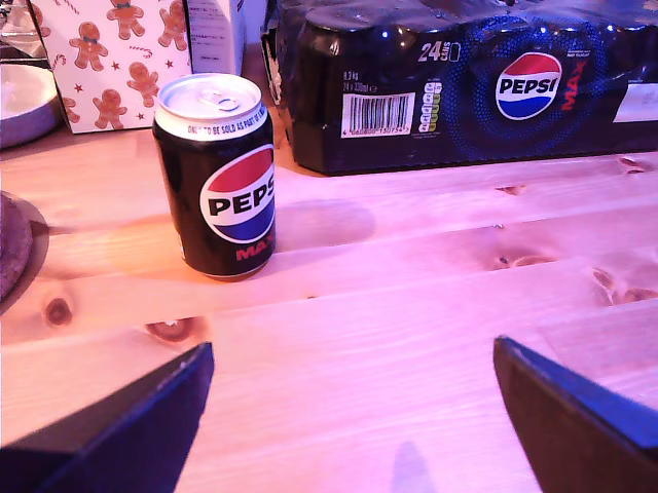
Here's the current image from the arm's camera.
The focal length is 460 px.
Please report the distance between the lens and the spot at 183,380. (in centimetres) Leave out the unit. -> 11.1
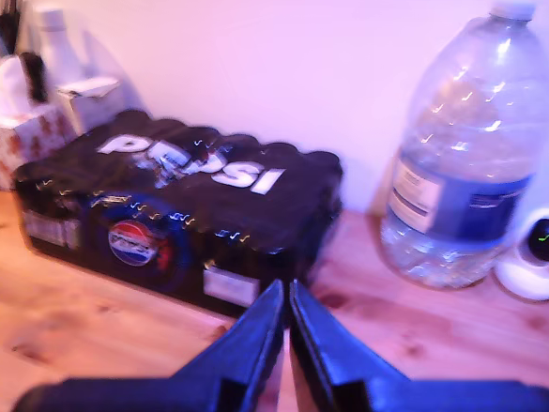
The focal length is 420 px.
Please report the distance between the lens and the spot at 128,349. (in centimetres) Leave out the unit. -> 46.8
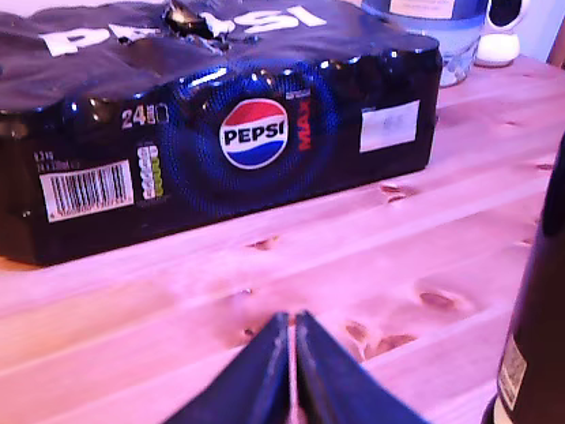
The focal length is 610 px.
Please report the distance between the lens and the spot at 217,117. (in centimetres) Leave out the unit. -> 45.5
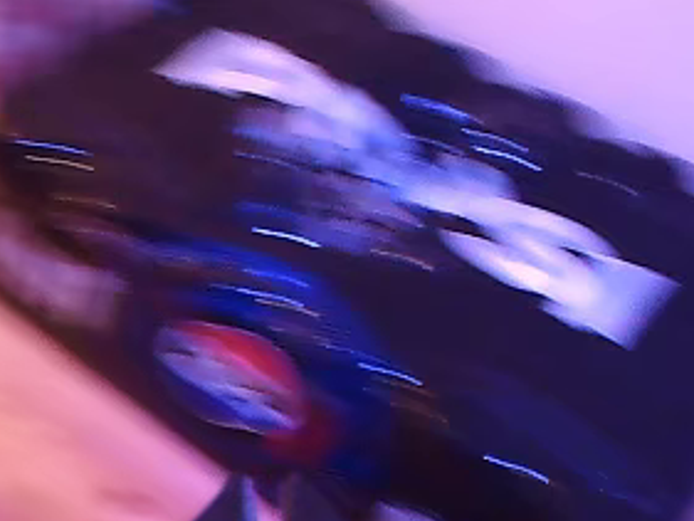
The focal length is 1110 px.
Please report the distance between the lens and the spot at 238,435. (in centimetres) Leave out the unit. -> 52.4
